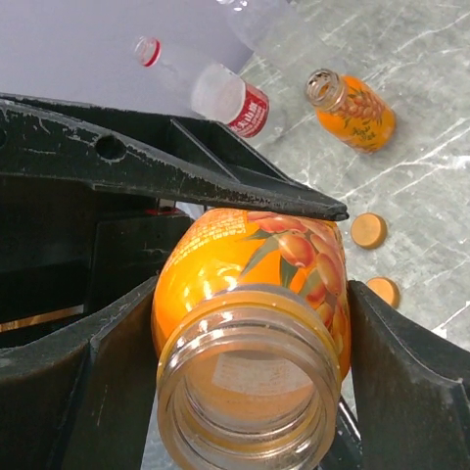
Of the orange bottle at <250, 318> and the gold-orange cap at <368, 229>, the one with the larger depth is the gold-orange cap.
Width-wise, the gold-orange cap at <368, 229> comes in at 4.1 centimeters.
The red label at <247, 124> and the gold-orange cap at <368, 229> are 21.3 centimeters apart.
